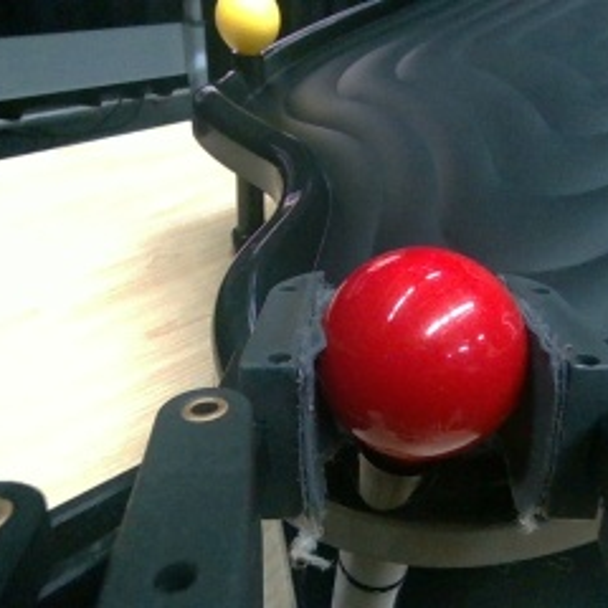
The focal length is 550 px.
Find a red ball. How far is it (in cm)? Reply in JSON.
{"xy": [424, 345], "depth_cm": 7.7}
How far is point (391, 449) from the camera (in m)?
0.081
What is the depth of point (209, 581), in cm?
4.7
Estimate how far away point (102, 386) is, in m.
0.252
